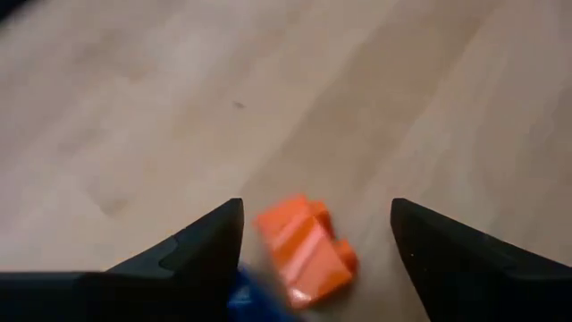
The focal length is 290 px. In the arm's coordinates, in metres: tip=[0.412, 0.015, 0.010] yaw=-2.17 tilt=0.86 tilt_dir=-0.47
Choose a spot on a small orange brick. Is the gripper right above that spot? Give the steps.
Small orange brick: pixel (304, 250)
Going straight down, the gripper lands at: (315, 214)
Error right in the picture ≈ -0.005 m
Error up in the picture ≈ -0.014 m
Picture right, in the arm's axes = (cos(yaw), sin(yaw)) = (cos(-2.17), sin(-2.17)) = (-0.564, -0.826)
Picture up, in the arm's axes = (-sin(yaw), cos(yaw)) = (0.826, -0.564)
Move = error right * picture right + error up * picture up = -0.005 * (-0.564, -0.826) + (-0.014) * (0.826, -0.564) = (-0.009, 0.012) m
New position = tip + move = (0.412, 0.015) + (-0.009, 0.012) = (0.403, 0.027) m
Length of the move = sqrt((-0.009)^2 + 0.012^2) = 0.015 m
Lined up (within 0.02 m)? 0.015 < 0.02, so yes
